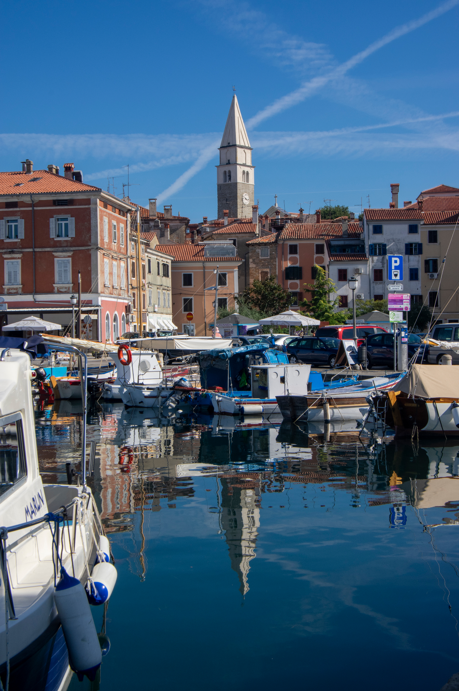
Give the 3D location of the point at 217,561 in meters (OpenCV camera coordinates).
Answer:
(-0.15, 2.84, 8.44)

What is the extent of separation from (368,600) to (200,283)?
5691 cm

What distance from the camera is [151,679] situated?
18.5 feet

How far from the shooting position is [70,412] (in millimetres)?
26812

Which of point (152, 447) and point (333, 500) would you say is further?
point (152, 447)

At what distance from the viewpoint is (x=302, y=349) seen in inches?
1246

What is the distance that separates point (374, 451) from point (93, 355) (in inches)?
932

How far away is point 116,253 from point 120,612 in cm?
4369

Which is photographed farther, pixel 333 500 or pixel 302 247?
pixel 302 247

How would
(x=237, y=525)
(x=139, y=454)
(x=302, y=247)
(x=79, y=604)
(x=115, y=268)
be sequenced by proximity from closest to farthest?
(x=79, y=604)
(x=237, y=525)
(x=139, y=454)
(x=115, y=268)
(x=302, y=247)

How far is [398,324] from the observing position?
2641cm

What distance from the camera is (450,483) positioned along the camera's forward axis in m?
12.8

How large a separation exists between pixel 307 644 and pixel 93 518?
280 cm

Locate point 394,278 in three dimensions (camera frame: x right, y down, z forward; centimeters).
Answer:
(552, -222, 2141)

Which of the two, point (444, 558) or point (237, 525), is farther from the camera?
point (237, 525)

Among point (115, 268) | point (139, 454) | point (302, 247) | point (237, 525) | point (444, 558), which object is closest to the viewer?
point (444, 558)

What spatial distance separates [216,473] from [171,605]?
720 cm

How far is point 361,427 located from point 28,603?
659 inches

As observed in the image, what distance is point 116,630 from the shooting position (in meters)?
6.59

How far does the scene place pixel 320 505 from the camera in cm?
1124

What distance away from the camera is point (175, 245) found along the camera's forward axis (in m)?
65.4

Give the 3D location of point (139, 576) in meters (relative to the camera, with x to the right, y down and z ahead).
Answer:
(-1.12, 2.87, 7.98)

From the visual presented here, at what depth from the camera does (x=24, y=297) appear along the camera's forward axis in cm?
4431
